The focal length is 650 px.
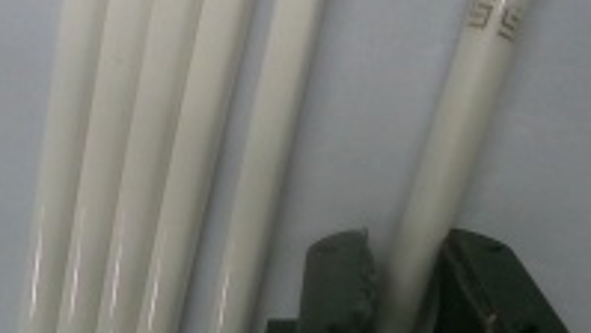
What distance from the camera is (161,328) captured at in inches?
4.26

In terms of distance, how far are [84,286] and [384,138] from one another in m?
0.056

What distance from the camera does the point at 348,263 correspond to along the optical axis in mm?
84

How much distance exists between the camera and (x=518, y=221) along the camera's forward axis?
10.3cm

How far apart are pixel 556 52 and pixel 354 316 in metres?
0.056

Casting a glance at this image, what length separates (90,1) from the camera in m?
0.104

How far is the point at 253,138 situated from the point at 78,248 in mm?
35

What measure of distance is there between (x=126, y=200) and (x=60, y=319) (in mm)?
25

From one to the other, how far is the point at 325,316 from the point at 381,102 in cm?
4.3

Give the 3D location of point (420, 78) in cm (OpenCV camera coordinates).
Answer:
(2.0, -1.4, 10.4)

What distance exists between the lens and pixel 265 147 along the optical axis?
104 millimetres

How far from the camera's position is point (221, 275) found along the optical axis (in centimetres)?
10.7

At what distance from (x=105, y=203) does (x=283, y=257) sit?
0.030m

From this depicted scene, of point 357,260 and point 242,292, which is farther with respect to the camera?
point 242,292

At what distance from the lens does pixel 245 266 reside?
106 mm

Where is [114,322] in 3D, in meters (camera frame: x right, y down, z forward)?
(-0.030, 0.026, 0.109)

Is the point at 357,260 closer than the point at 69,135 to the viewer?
Yes

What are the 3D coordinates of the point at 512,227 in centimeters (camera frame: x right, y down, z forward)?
(3.6, 1.0, 10.3)

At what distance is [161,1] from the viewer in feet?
0.335

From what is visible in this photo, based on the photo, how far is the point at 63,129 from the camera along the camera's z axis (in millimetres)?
107
